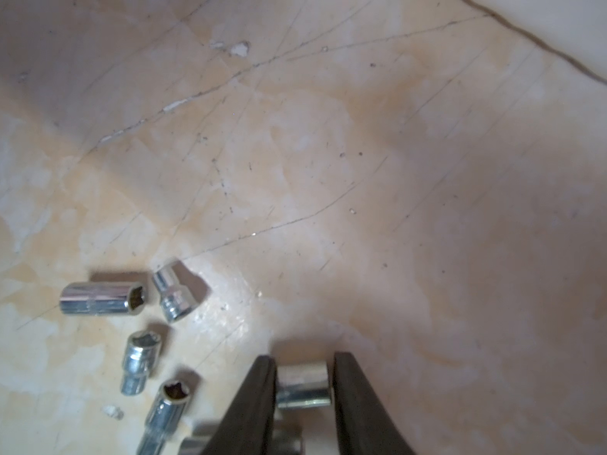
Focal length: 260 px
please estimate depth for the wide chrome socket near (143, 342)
Approximately 9.6 centimetres.

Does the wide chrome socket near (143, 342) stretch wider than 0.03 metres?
Nope.

